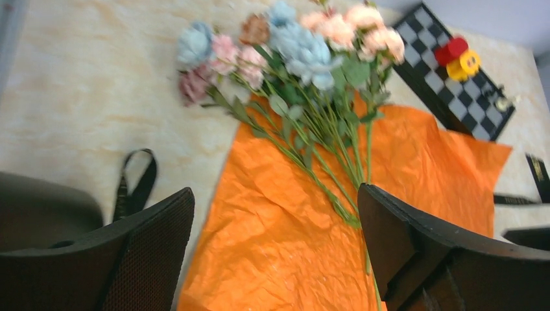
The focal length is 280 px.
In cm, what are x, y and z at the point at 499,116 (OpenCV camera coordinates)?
(46.6, -8.3, 58.6)

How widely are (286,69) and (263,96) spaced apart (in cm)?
6.4

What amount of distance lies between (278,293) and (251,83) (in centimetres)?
30.6

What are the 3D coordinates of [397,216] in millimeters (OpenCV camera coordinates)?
(43, 22, 102)

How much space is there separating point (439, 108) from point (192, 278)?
1.773 ft

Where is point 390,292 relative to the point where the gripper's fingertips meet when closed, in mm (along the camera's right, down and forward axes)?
(44, 35, -40)

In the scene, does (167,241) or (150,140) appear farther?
(150,140)

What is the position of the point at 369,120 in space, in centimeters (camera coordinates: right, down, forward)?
(13.9, -5.4, 43.5)

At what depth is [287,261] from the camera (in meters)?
0.402

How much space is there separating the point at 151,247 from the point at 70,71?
408 millimetres

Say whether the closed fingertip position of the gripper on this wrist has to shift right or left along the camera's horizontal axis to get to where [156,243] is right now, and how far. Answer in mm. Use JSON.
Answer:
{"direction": "left", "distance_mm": 44}

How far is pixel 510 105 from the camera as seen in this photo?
606 millimetres

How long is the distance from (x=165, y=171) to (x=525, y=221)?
0.713 meters

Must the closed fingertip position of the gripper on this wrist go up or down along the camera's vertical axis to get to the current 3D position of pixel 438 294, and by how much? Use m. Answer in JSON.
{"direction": "down", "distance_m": 0.019}

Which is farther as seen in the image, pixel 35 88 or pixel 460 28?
pixel 460 28

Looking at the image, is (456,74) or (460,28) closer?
(456,74)

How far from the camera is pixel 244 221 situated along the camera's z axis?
0.402 m

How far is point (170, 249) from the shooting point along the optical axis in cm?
11.2

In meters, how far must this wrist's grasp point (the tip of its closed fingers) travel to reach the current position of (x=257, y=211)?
0.273

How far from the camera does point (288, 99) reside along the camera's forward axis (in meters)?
0.430

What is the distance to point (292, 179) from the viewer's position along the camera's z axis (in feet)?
1.453

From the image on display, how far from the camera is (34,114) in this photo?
0.359m

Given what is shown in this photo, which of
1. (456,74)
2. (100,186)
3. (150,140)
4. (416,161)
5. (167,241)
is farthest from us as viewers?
(456,74)

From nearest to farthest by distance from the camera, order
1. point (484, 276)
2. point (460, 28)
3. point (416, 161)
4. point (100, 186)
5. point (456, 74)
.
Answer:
point (484, 276) → point (100, 186) → point (416, 161) → point (456, 74) → point (460, 28)

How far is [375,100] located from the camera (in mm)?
456

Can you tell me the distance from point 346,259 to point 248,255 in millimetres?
156

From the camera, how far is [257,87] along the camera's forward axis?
0.419m
